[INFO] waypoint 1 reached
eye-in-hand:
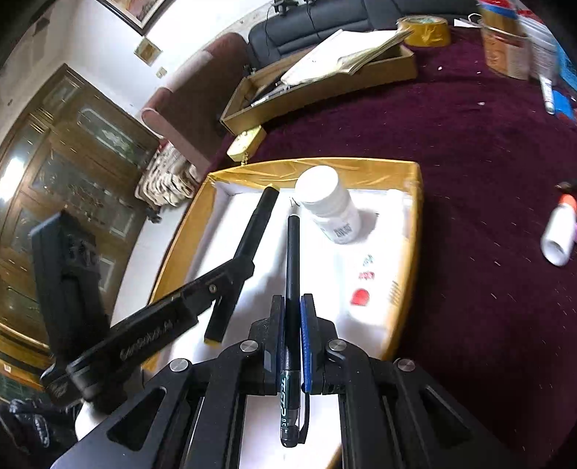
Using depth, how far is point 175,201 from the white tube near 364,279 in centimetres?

198.1 centimeters

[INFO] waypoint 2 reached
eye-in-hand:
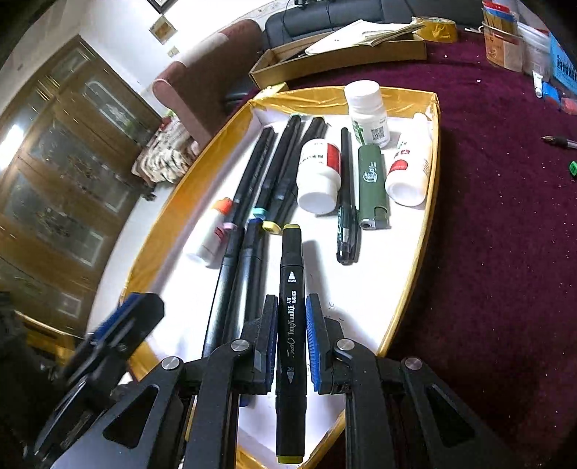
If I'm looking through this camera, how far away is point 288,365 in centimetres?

9.5 centimeters

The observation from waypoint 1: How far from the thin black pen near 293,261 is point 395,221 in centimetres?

7.2 centimeters

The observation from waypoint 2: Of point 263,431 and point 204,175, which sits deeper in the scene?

point 204,175

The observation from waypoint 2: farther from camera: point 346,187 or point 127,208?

point 127,208

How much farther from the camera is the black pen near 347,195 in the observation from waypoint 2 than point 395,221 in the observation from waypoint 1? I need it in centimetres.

2.7 centimeters

